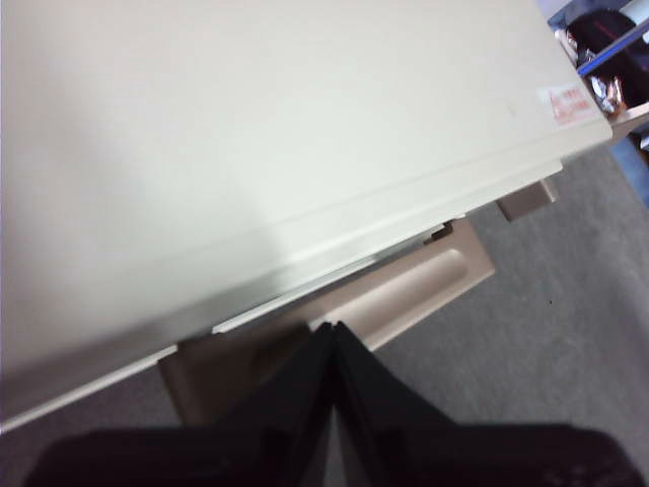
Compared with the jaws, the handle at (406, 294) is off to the right.
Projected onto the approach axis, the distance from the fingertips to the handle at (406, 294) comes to 3 cm.
